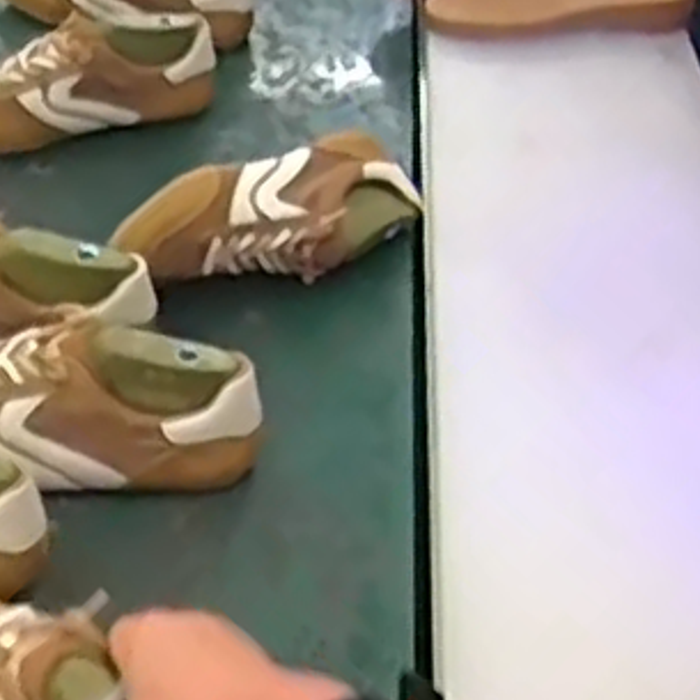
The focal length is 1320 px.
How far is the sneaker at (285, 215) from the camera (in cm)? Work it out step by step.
Edge pixels: (116, 246), (408, 175)
Physical size parallel to the image plane ~ 21.5 cm
Apparent size = sqrt((408 - 116)**2 + (246 - 175)**2) = 301 px
Depth = focal length * physical size / apparent size = 1320 * 21.5 / 301 = 94.3 cm
